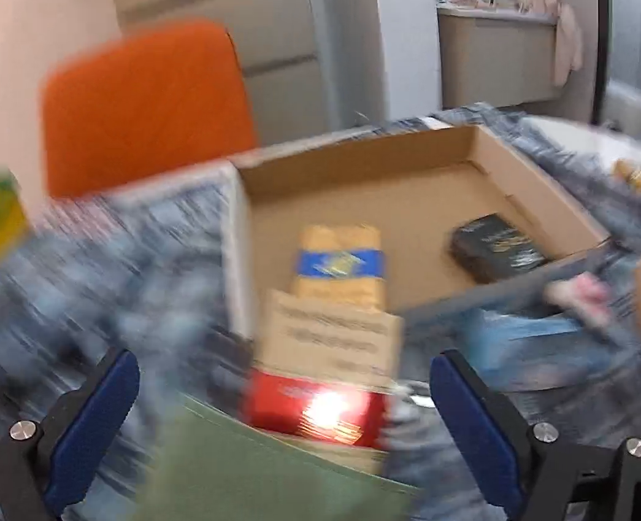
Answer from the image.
From the camera's viewpoint, the farther of point (69, 232) and the green pouch @ (265, 505) is point (69, 232).
Between point (594, 194) and the green pouch @ (265, 505), the distance is thirty-four centimetres.
The real-world distance between point (253, 162) and point (316, 133) is approximately eighty-six centimetres.
The picture puts point (259, 221) at a depth of thirty-one centimetres.
